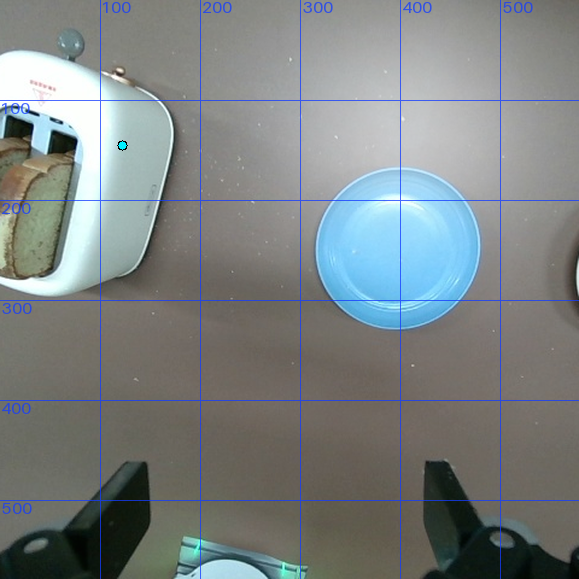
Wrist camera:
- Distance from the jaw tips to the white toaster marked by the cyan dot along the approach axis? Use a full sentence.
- Looking down the gripper's axis, the fingertips are behind the white toaster marked by the cyan dot by 294 mm.
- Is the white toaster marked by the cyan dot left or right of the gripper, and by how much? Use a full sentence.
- The lateral move that lines the hand up with the white toaster marked by the cyan dot is 176 mm left.
